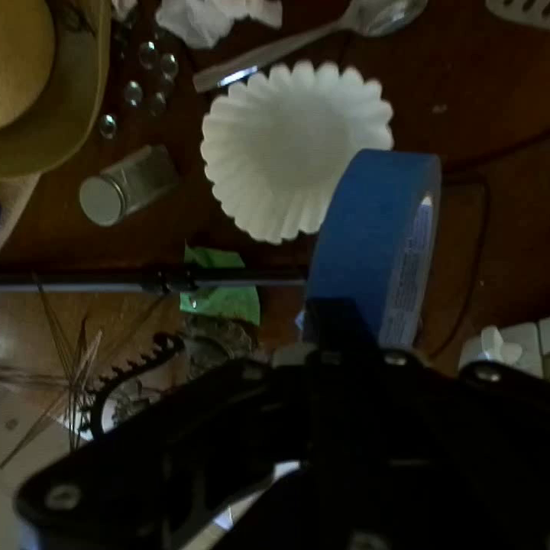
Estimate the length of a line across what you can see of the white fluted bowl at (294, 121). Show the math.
Physical size ≈ 15.9 cm
Edge pixels: (225, 212), (352, 68)
Size in pixels = √((352 - 225)² + (212 - 68)²) = 192 px
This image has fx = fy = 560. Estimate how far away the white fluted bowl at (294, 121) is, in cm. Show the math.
Distance from the camera = focal length × physical size / size in pixels = 560 × 15.9 / 192 = 46.4 cm
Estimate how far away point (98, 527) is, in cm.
8.4
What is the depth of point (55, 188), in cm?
63.5
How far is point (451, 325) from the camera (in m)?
0.523
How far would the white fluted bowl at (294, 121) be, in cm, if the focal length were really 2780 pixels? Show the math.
Distance from the camera = focal length × physical size / size in pixels = 2780 × 15.9 / 192 = 230.2 cm
